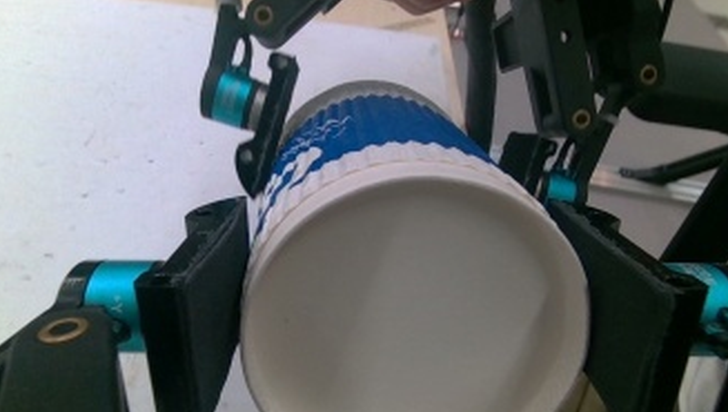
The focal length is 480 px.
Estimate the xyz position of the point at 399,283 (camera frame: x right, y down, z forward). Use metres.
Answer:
(0.006, 0.013, 0.080)

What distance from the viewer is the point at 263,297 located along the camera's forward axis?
79 mm

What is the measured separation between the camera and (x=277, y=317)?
0.262 ft

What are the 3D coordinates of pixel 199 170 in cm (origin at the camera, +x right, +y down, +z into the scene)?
(-10.1, -2.2, 29.4)

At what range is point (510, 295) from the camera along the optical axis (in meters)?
0.081

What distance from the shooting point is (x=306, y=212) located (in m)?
0.076

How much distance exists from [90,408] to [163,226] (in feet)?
0.745

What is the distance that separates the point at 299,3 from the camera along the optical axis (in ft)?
0.412

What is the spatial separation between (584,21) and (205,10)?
0.364 m

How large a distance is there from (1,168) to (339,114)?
0.264m

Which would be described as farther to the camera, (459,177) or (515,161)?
(515,161)

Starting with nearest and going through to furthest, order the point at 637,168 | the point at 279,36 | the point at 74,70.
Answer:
the point at 279,36
the point at 74,70
the point at 637,168

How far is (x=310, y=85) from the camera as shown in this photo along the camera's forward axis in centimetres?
36.8

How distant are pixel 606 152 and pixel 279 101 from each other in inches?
52.93

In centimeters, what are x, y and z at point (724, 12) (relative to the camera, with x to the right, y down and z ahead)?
(145.2, -77.9, 200.4)

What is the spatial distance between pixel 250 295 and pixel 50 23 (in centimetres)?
41.1

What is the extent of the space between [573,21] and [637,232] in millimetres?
1166

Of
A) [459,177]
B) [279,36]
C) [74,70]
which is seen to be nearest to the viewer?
[459,177]

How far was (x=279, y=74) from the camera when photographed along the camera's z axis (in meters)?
0.130

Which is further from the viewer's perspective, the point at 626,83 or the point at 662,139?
the point at 662,139

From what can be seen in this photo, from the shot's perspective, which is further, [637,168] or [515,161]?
[637,168]

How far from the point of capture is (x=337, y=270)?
7.8 cm

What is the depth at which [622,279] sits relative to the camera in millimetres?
81
